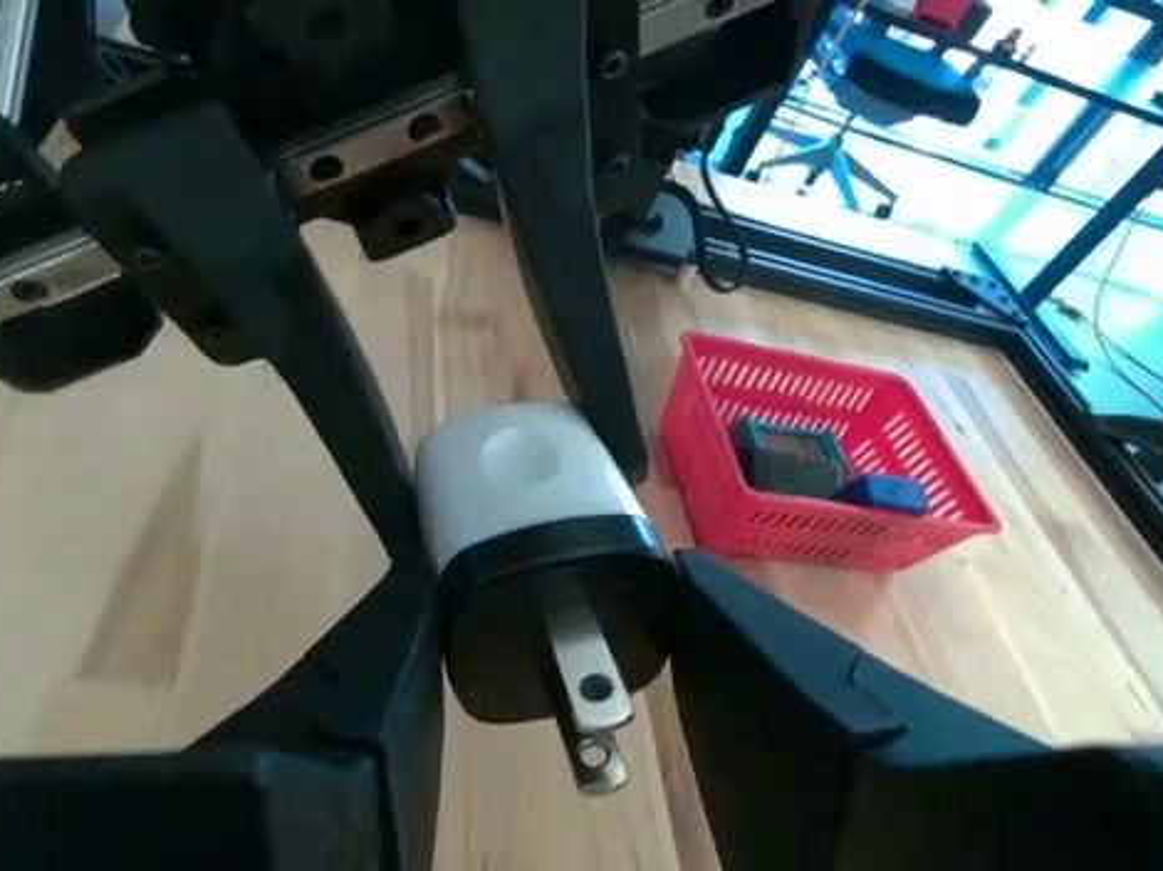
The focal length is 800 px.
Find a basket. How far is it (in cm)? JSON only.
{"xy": [738, 379], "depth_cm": 44.6}
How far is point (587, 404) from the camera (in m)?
0.120
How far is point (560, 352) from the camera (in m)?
0.122
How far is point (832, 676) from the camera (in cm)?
7.0
